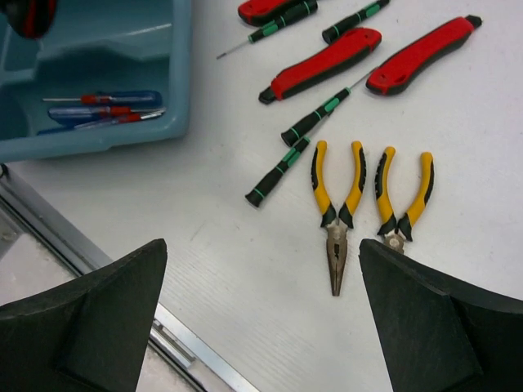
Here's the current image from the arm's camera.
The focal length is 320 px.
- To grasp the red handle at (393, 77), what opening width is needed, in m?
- Side to side, the width of the red handle at (393, 77) is about 0.031m.
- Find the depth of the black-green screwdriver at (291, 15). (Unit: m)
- The black-green screwdriver at (291, 15) lies at roughly 0.414m from the camera.
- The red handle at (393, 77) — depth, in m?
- Along the camera's viewing axis, the red handle at (393, 77) is 0.357m out.
